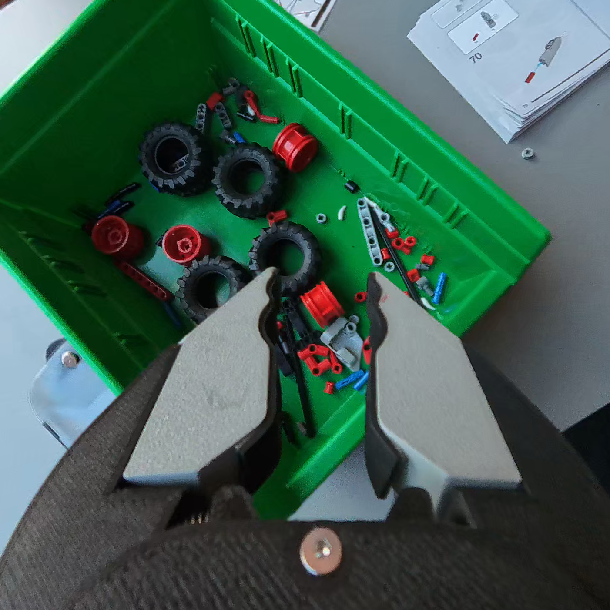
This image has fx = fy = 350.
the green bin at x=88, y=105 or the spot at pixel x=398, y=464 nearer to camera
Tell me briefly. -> The closer one is the spot at pixel x=398, y=464.
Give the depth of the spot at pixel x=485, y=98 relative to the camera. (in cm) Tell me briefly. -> Roughly 27.3 centimeters from the viewpoint.
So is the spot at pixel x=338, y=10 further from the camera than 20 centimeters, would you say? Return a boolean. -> True
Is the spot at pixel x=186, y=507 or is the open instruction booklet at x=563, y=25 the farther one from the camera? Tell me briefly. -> The open instruction booklet at x=563, y=25 is the more distant one.
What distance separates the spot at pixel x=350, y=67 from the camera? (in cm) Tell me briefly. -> Roughly 18.9 centimeters.
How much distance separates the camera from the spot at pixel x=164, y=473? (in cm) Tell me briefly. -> Maybe 6.5 centimeters.
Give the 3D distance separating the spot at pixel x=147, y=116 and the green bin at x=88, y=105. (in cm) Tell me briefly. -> The distance is about 4.2 centimeters.
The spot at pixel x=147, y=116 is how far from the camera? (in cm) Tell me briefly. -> Approximately 28.2 centimeters.
